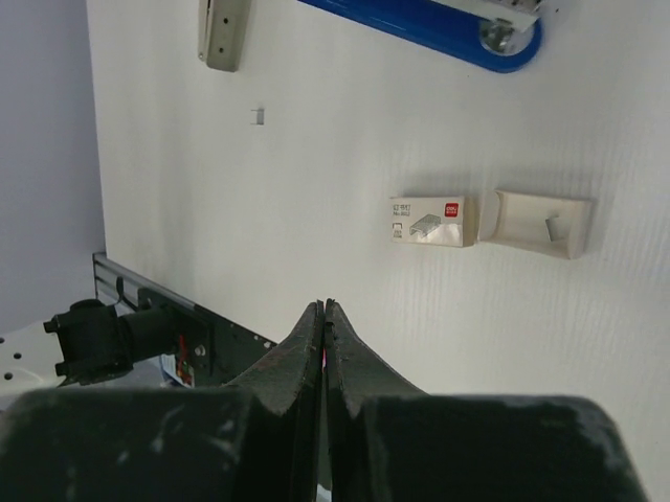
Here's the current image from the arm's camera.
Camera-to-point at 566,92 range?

21.1 cm.

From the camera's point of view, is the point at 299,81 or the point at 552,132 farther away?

The point at 299,81.

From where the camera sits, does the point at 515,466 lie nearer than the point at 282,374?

Yes.

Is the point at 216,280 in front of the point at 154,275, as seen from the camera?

Yes.

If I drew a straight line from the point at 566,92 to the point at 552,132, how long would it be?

2.0 cm.

